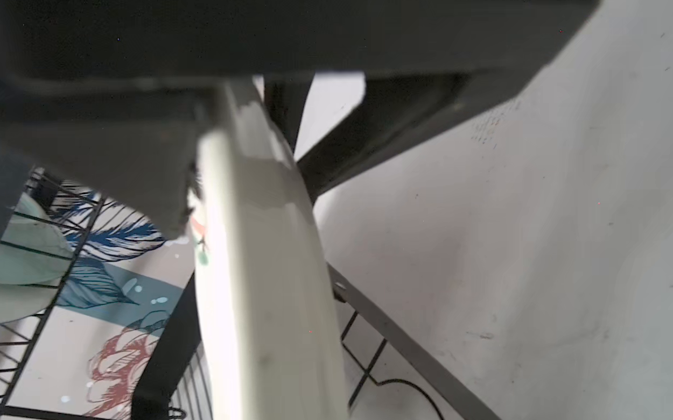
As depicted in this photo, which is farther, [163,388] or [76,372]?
[76,372]

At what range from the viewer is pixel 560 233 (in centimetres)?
20.3

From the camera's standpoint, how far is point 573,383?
6.62 inches

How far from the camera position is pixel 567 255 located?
0.641 ft

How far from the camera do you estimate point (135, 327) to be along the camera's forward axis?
575 mm

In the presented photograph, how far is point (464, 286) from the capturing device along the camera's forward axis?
23.0cm

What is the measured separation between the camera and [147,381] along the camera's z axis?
0.44 meters

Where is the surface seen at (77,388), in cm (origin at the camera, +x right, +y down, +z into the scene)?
(-41.8, 26.9, 53.6)

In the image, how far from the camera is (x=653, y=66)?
0.21 m

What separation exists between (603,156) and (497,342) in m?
0.11

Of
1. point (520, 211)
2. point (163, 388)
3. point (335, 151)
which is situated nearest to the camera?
point (335, 151)

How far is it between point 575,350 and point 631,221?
0.208 ft

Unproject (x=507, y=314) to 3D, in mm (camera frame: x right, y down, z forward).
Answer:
(95, 55, 204)

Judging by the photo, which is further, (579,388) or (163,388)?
(163,388)

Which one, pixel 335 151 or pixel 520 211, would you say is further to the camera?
pixel 520 211

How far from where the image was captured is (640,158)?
0.19 metres

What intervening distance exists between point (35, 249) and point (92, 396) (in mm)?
455

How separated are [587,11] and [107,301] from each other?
66.2 centimetres

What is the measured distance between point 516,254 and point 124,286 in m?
0.58

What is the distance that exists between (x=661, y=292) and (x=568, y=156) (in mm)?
84

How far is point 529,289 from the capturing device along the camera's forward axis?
202 millimetres

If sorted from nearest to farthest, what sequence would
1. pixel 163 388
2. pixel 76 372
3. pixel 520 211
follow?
pixel 520 211 < pixel 163 388 < pixel 76 372

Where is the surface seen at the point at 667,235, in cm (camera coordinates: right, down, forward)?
(14.5, 1.1, 17.0)
